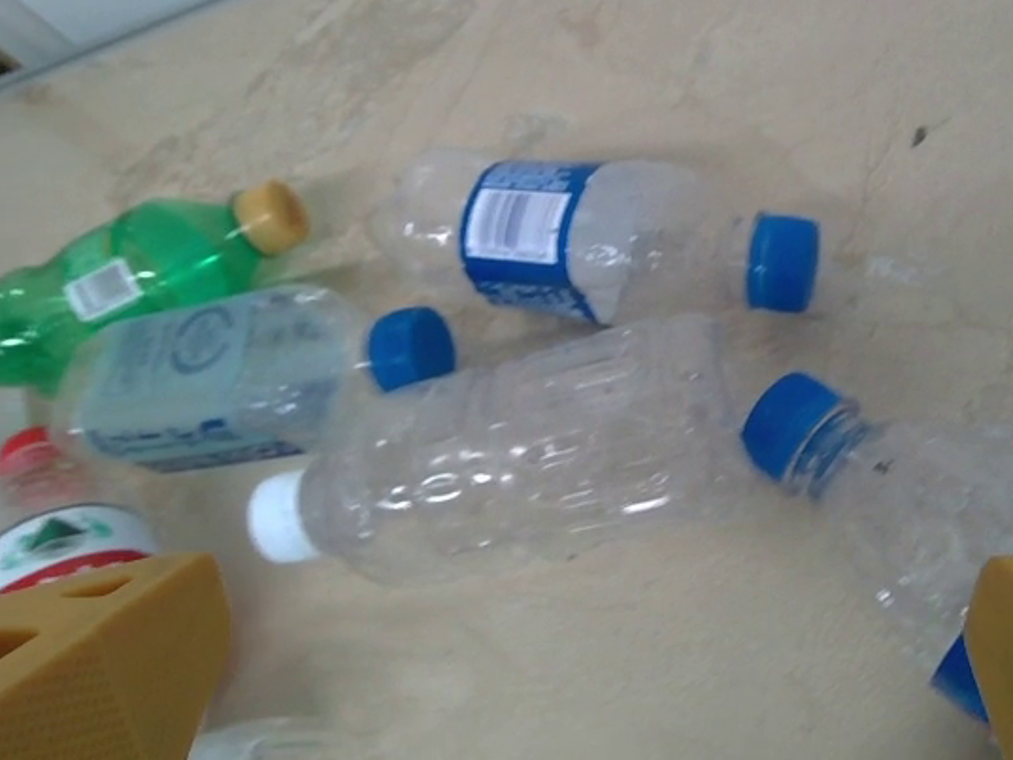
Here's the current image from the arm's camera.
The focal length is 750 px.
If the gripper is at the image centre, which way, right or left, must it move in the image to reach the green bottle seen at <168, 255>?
left
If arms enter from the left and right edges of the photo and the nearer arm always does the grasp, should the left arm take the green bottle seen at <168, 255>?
yes
